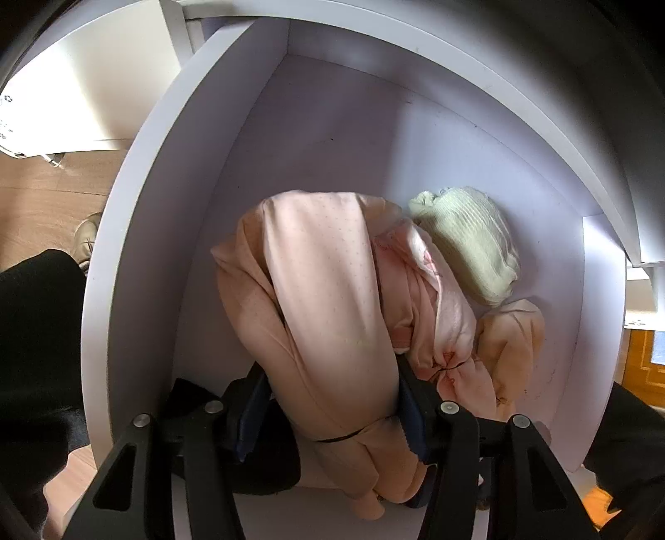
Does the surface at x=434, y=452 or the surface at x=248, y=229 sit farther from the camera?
the surface at x=248, y=229
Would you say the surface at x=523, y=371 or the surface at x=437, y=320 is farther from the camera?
the surface at x=523, y=371
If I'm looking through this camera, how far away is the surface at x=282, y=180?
approx. 16.0 cm
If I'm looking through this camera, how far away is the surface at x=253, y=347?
approx. 9.4 cm
